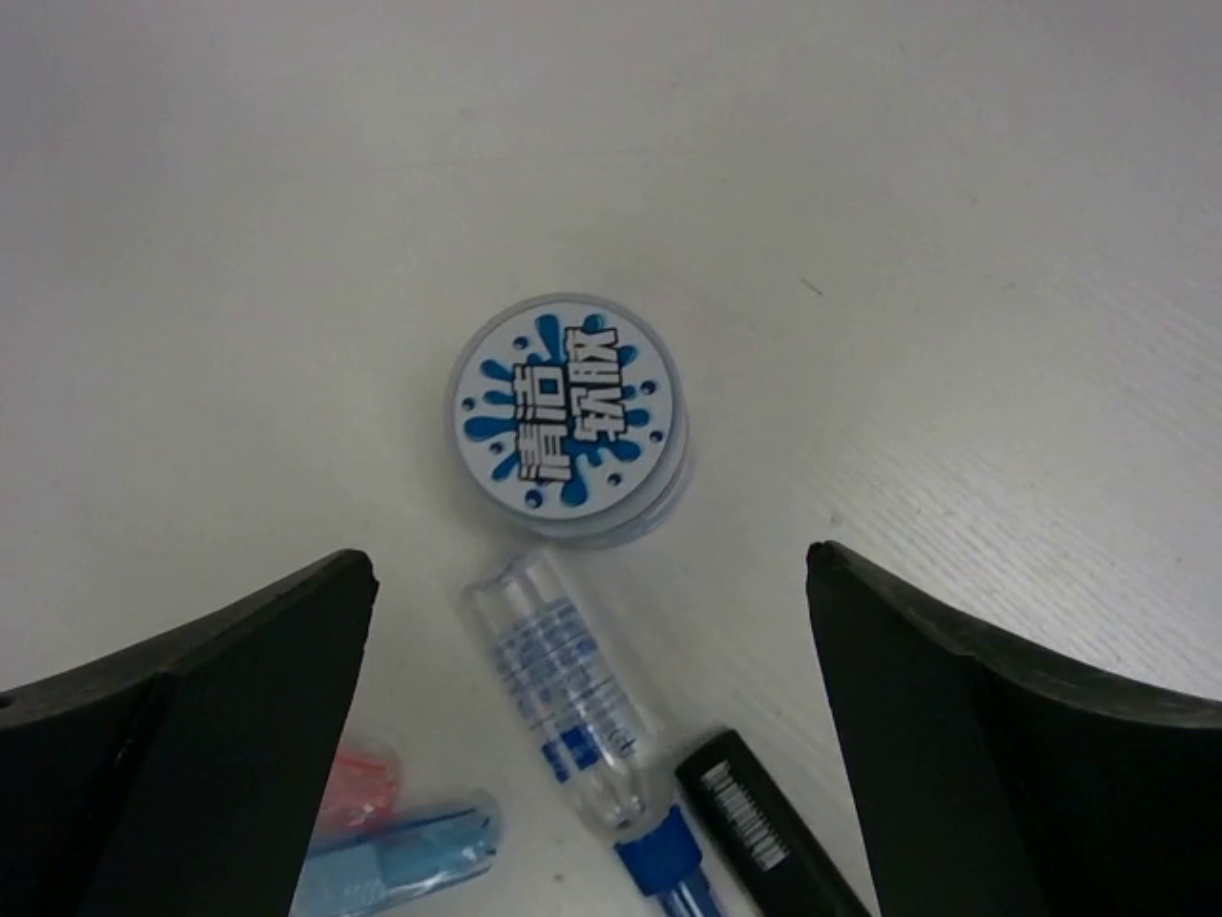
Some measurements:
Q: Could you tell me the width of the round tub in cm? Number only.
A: 6.3
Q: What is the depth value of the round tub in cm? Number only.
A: 19.6
